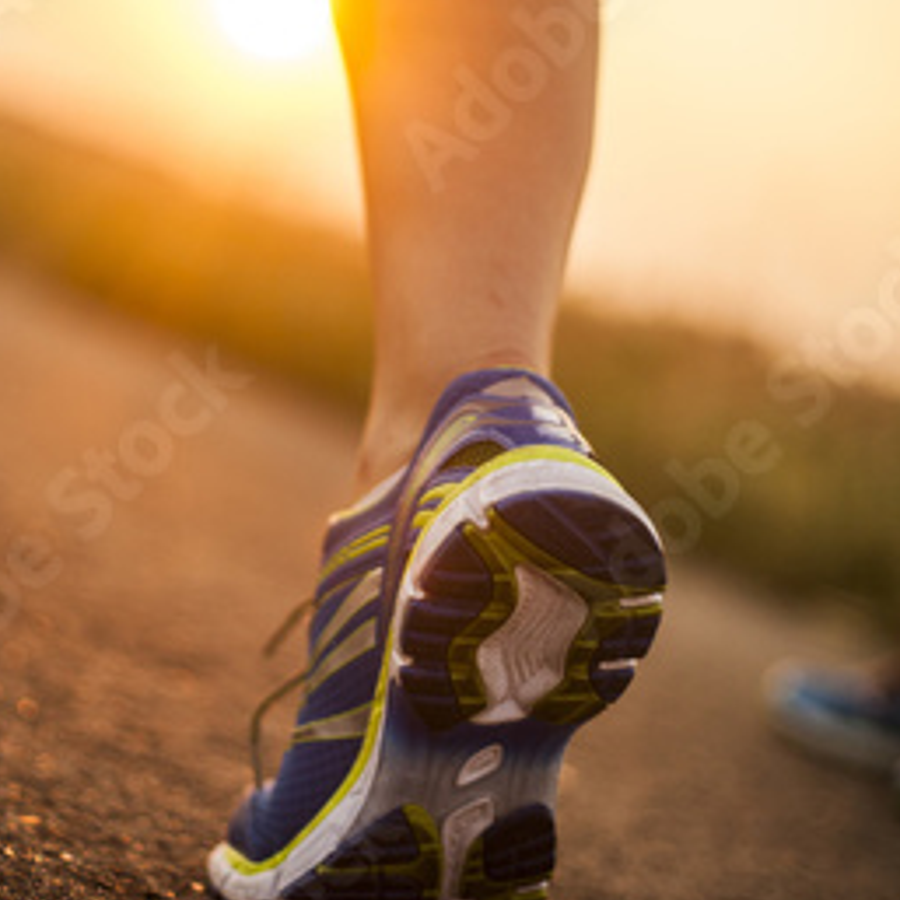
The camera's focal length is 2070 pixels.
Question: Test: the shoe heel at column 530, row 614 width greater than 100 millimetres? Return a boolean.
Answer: False

